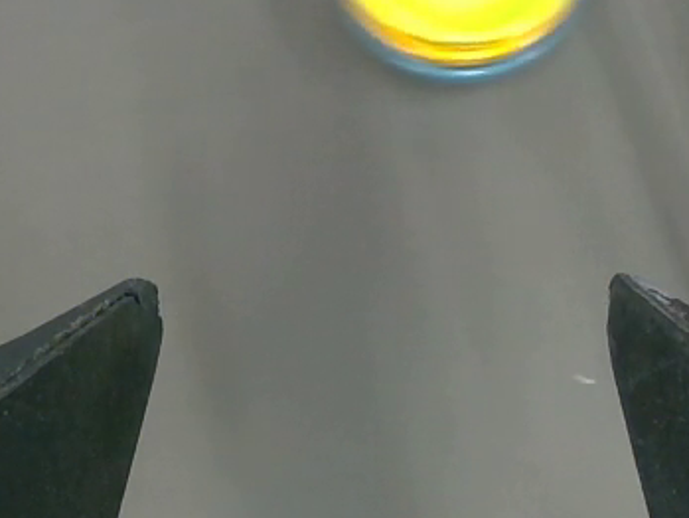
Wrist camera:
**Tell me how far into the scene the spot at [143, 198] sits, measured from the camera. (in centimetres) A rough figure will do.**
41 centimetres.

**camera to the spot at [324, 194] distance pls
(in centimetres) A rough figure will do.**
40 centimetres.

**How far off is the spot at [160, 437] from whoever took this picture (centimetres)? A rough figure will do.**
40 centimetres.

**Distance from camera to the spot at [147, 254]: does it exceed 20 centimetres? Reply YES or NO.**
YES.

